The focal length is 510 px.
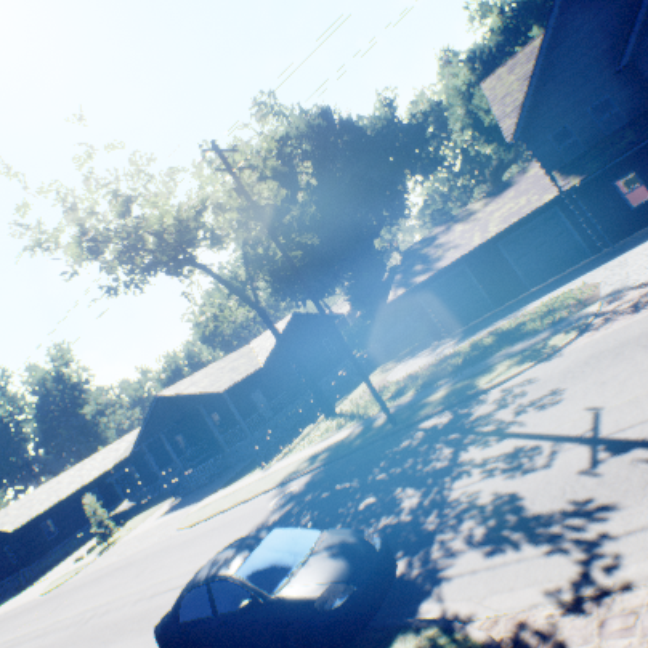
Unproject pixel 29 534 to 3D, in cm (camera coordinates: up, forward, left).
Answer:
(-1849, 4797, 2641)

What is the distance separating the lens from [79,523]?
168ft

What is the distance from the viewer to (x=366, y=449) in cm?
1791

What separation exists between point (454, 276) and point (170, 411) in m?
21.1

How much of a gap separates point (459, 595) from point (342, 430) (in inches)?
602

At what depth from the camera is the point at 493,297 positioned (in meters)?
28.1

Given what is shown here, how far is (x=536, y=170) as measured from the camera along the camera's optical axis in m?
28.0

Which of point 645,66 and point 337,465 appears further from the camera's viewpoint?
point 645,66

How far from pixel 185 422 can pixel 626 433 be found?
38.9 meters

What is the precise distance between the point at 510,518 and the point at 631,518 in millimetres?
2024

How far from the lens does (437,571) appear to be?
8.46 metres

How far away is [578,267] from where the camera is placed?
24881mm

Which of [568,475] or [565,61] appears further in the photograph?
[565,61]

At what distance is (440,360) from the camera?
24.4m

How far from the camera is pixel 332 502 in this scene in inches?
584

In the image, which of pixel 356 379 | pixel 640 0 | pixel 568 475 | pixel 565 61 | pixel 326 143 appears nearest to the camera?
pixel 568 475

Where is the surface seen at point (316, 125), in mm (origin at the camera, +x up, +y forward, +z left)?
(22206, 54810, 859)

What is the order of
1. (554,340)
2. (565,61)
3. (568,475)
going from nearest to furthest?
(568,475) → (554,340) → (565,61)

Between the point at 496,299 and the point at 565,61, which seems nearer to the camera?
the point at 565,61

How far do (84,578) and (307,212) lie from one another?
23.6 metres

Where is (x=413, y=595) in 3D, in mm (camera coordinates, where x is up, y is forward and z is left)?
(-4016, 8300, -1324)

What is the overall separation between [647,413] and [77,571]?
3413 cm

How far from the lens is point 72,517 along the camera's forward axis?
51144 millimetres
